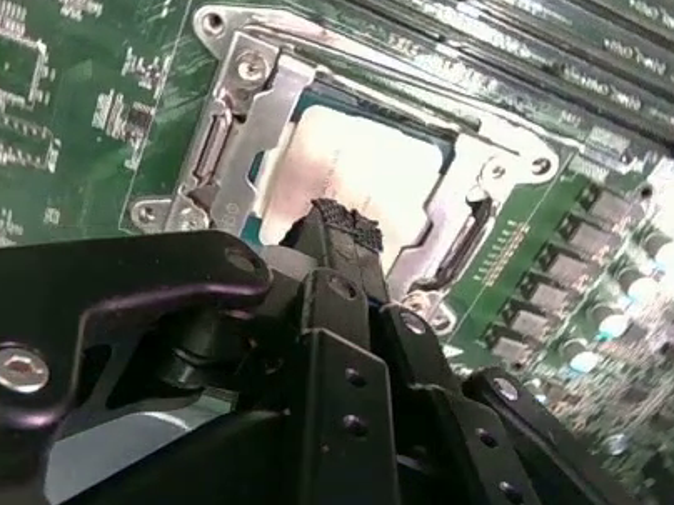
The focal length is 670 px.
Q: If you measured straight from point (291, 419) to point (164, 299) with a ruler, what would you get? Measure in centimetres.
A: 2.6
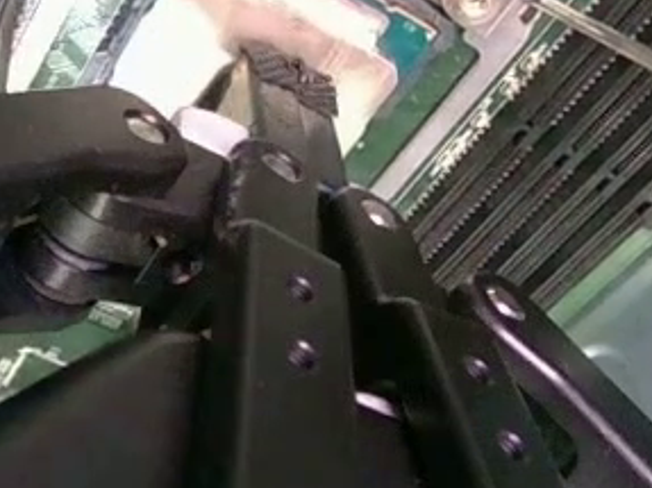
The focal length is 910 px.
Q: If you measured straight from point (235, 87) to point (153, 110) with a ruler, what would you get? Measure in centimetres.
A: 3.5
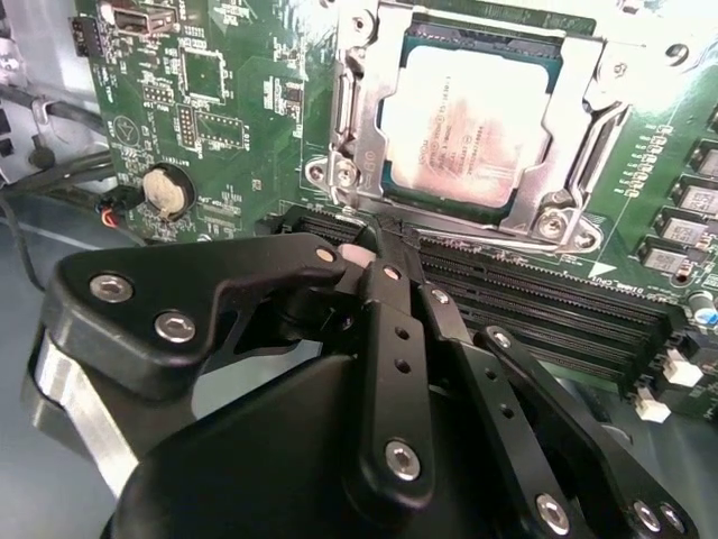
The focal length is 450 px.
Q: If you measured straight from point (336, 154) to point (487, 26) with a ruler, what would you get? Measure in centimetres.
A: 5.9
